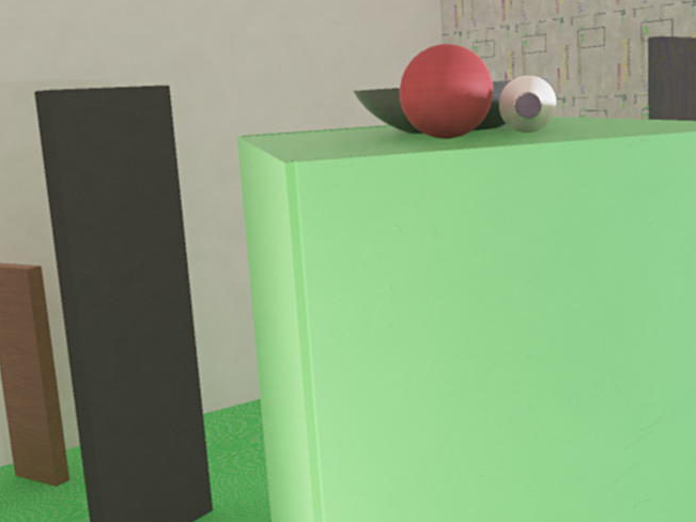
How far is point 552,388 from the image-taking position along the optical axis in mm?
380

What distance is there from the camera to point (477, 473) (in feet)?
1.247

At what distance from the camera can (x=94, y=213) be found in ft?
9.471

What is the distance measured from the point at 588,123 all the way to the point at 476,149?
0.565 feet

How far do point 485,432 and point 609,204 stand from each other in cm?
10.1

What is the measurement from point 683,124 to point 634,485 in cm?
16.5

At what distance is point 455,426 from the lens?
1.231 feet

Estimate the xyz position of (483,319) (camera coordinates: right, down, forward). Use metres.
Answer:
(0.052, 0.022, 0.370)

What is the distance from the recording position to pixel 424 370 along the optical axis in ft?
1.212

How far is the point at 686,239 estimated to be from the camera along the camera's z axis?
1.245 feet

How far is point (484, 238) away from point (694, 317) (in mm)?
96

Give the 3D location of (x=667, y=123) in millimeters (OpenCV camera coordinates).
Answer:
(152, -65, 456)

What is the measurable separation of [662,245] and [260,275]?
24.7 cm

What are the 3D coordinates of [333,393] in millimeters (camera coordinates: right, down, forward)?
(-6, 50, 365)

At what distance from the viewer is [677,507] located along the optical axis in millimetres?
398

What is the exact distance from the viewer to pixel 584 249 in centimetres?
37.3

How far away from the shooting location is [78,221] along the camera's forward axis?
284.0 centimetres
